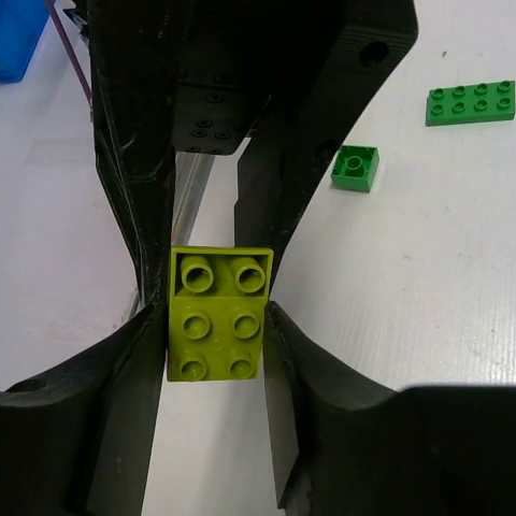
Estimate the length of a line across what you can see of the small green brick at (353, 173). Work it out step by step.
Physical size ≈ 3.8 cm
Opposite edges: (351, 191), (358, 146)
Size in the image = √((358 - 351)² + (191 - 146)²) = 46 px
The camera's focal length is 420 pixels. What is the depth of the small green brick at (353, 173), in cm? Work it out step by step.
Depth = focal length × physical size / size in the image = 420 × 3.8 / 46 = 34.7 cm
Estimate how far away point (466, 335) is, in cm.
29.2
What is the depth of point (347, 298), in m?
0.34
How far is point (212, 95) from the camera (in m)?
0.15
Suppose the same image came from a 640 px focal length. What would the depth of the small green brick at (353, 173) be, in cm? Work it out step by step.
Depth = focal length × physical size / size in the image = 640 × 3.8 / 46 = 52.9 cm
